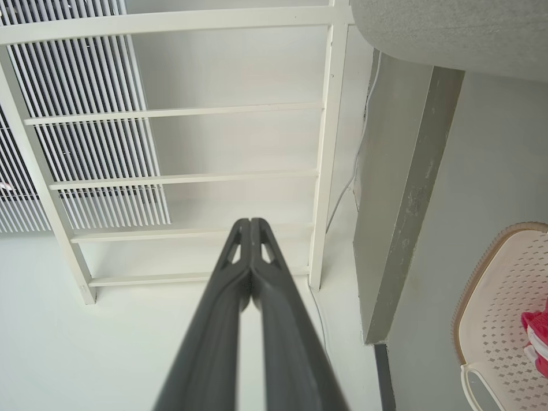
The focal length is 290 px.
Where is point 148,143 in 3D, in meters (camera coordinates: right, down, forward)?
(-0.356, -0.178, 0.772)

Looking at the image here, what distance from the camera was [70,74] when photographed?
0.68 meters

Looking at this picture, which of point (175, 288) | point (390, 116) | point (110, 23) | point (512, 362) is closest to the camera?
point (512, 362)

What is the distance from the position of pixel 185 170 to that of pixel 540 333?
990 mm

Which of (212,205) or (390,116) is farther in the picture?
(212,205)

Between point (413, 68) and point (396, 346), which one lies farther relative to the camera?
point (396, 346)

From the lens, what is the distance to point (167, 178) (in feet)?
2.66

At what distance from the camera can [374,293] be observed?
96.2cm

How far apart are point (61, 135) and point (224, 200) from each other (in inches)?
23.31

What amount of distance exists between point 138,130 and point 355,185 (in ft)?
2.61

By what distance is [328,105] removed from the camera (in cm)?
76.7

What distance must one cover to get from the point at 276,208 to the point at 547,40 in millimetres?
1018

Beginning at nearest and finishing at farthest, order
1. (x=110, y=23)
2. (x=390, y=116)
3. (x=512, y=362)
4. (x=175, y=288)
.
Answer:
(x=512, y=362)
(x=110, y=23)
(x=390, y=116)
(x=175, y=288)

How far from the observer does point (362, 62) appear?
0.93 metres

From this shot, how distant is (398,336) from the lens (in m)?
0.97

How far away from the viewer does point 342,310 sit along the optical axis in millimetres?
1077

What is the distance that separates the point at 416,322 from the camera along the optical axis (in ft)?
2.85

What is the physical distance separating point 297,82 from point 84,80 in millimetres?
639

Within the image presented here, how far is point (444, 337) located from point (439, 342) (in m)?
0.03

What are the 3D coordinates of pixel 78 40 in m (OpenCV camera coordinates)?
(-0.495, -0.423, 0.654)

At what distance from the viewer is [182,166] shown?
40.88 inches

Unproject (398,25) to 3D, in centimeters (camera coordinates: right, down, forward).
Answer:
(12.5, -18.1, 29.2)
